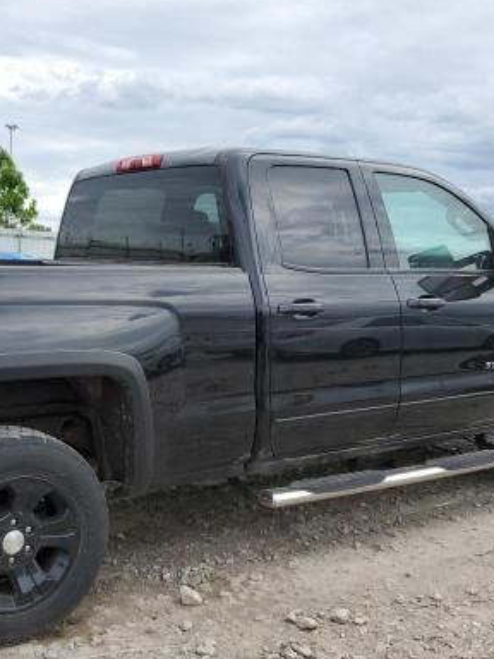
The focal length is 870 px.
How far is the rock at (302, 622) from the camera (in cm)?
345.2
